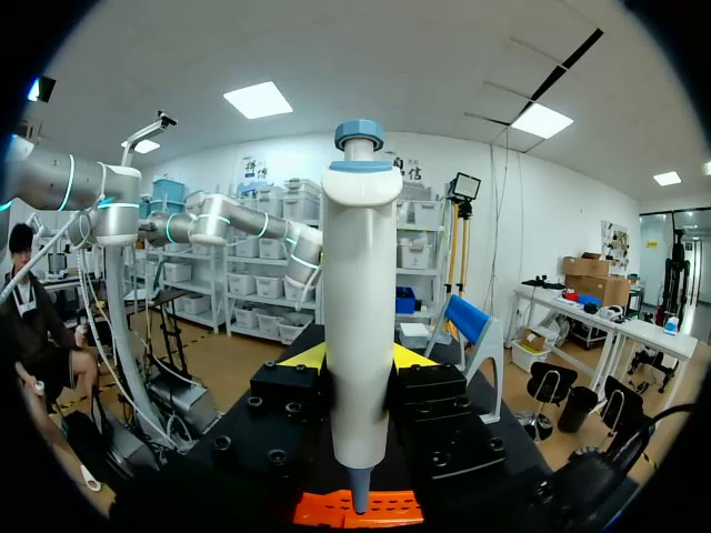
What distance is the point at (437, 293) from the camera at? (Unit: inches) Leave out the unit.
99.4
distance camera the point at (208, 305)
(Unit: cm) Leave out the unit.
277.2
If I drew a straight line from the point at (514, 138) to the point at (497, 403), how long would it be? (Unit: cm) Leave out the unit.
307.9
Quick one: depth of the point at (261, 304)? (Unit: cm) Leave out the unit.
265.0
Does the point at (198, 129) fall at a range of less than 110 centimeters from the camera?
no
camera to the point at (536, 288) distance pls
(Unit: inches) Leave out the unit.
77.2
